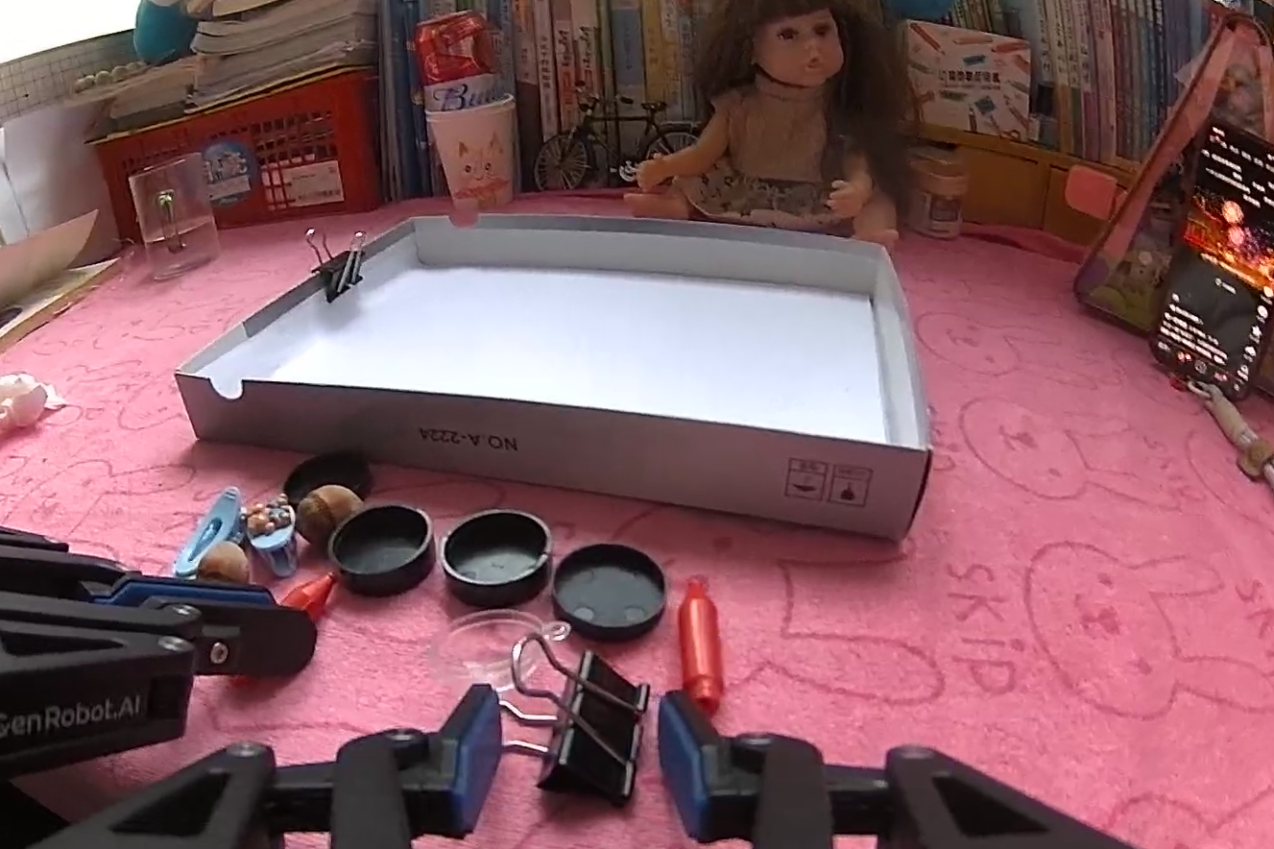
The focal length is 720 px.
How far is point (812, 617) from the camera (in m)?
0.204
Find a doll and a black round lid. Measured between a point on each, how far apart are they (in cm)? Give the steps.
Doll: at (805, 86), depth ≈ 44.8 cm
Black round lid: at (608, 590), depth ≈ 21.3 cm
Gap across the image ≈ 38.9 cm
Depth gap = 44.8 - 21.3 = 23.5 cm
Distance = √(gap across the image² + depth gap²) = √(38.9² + 23.5²) = 45.4 cm
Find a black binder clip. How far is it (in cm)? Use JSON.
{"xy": [597, 724], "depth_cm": 16.7}
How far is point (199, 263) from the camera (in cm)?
55.4
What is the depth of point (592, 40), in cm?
55.7
